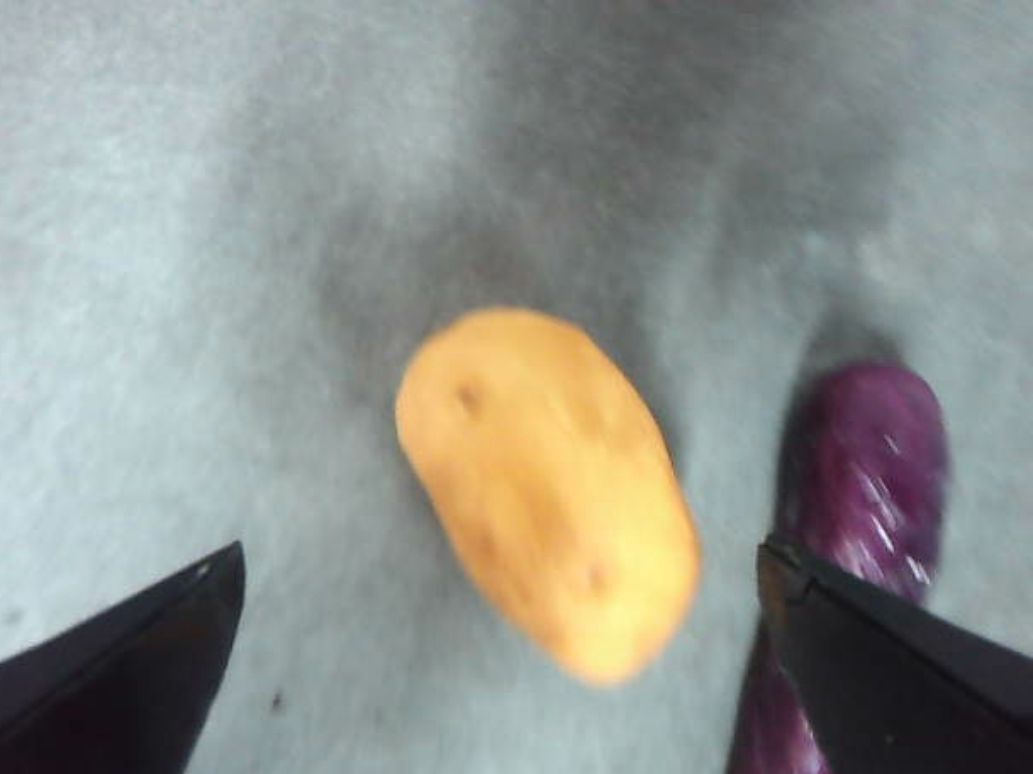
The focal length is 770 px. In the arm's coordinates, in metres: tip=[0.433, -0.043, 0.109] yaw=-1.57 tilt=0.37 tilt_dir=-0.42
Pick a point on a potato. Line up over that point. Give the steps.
Potato: pixel (545, 487)
Where the gripper would land: (471, 521)
Gap right in the image ≈ 0.016 m
Gap up in the image ≈ 0.008 m
Image right, in the arm's axes = (cos(yaw), sin(yaw)) = (cos(-1.57), sin(-1.57)) = (0.001, -1.000)
Image up, in the arm's axes = (-sin(yaw), cos(yaw)) = (1.000, 0.001)
Move = gap right × image right + gap up × image up = 0.016 × (0.001, -1.000) + 0.008 × (1.000, 0.001) = (0.008, -0.016) m
Goal = tip + move = (0.433, -0.043) + (0.008, -0.016) = (0.441, -0.059) m
Distance to move = √(0.008² + (-0.016)²) = 0.018 m
Lined up already (within 0.02 m)? 0.018 < 0.02, so yes
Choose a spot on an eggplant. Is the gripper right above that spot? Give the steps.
Eggplant: pixel (855, 501)
Where the gripper would land: (471, 521)
Gap right in the image ≈ 0.105 m
Gap up in the image ≈ 0.000 m
Image right, in the arm's axes = (cos(yaw), sin(yaw)) = (cos(-1.57), sin(-1.57)) = (0.001, -1.000)
Image up, in the arm's axes = (-sin(yaw), cos(yaw)) = (1.000, 0.001)
Move = gap right × image right + gap up × image up = 0.105 × (0.001, -1.000) + 0.000 × (1.000, 0.001) = (0.000, -0.105) m
Goal = tip + move = (0.433, -0.043) + (0.000, -0.105) = (0.433, -0.148) m
Distance to move = √(0.000² + (-0.105)²) = 0.105 m
Lined up (within 0.02 m)? 0.105 ≥ 0.02, so no
